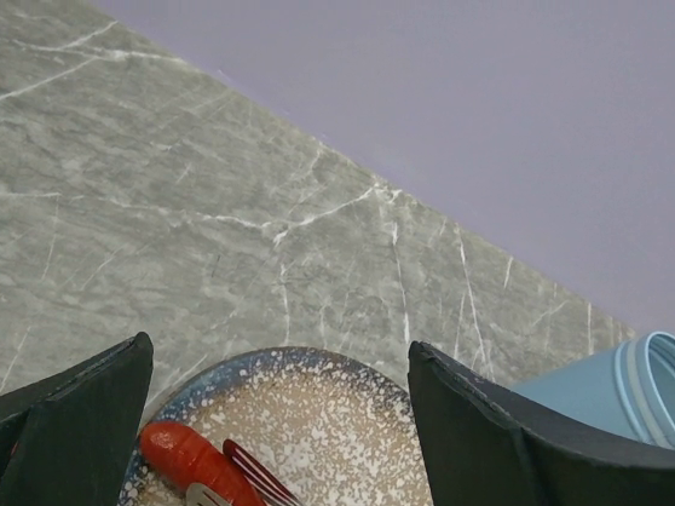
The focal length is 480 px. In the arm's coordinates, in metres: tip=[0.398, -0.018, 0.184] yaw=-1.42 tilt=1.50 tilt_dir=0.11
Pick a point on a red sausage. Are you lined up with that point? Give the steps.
Red sausage: at (173, 448)
Where the gripper would land if lowered straight down: (161, 451)
Error right in the image: about 0.005 m
Error up in the image: about 0.001 m
Image right, in the arm's axes = (cos(yaw), sin(yaw)) = (cos(-1.42), sin(-1.42)) = (0.150, -0.989)
Image up, in the arm's axes = (-sin(yaw), cos(yaw)) = (0.989, 0.150)
Move = error right * image right + error up * image up = 0.005 * (0.150, -0.989) + 0.001 * (0.989, 0.150) = (0.002, -0.005) m
Goal = tip + move = (0.398, -0.018) + (0.002, -0.005) = (0.400, -0.023) m
Length of the move = sqrt(0.002^2 + (-0.005)^2) = 0.005 m
Lined up (within 0.02 m)? 0.005 < 0.02, so yes
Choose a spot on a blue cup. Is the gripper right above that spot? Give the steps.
Blue cup: at (626, 390)
Where the gripper would land if lowered straight down: (161, 451)
Error right in the image: about 0.267 m
Error up in the image: about 0.054 m
Image right, in the arm's axes = (cos(yaw), sin(yaw)) = (cos(-1.42), sin(-1.42)) = (0.150, -0.989)
Image up, in the arm's axes = (-sin(yaw), cos(yaw)) = (0.989, 0.150)
Move = error right * image right + error up * image up = 0.267 * (0.150, -0.989) + 0.054 * (0.989, 0.150) = (0.093, -0.256) m
Goal = tip + move = (0.398, -0.018) + (0.093, -0.256) = (0.491, -0.274) m
Length of the move = sqrt(0.093^2 + (-0.256)^2) = 0.272 m
Lined up (within 0.02 m)? 0.272 >= 0.02, so no
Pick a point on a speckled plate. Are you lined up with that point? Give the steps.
Speckled plate: at (316, 414)
Where the gripper would land if lowered straight down: (161, 451)
Error right in the image: about 0.111 m
Error up in the image: about 0.050 m
Image right, in the arm's axes = (cos(yaw), sin(yaw)) = (cos(-1.42), sin(-1.42)) = (0.150, -0.989)
Image up, in the arm's axes = (-sin(yaw), cos(yaw)) = (0.989, 0.150)
Move = error right * image right + error up * image up = 0.111 * (0.150, -0.989) + 0.050 * (0.989, 0.150) = (0.066, -0.102) m
Goal = tip + move = (0.398, -0.018) + (0.066, -0.102) = (0.464, -0.120) m
Length of the move = sqrt(0.066^2 + (-0.102)^2) = 0.121 m
Lined up (within 0.02 m)? 0.121 >= 0.02, so no
